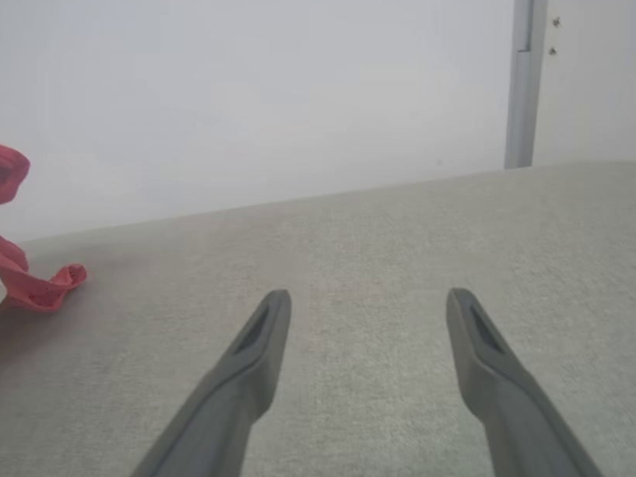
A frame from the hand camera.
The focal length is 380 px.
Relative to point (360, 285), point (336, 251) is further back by 4.1 cm.
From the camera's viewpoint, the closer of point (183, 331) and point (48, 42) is point (183, 331).
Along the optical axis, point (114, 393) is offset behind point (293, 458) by 5.5 cm.
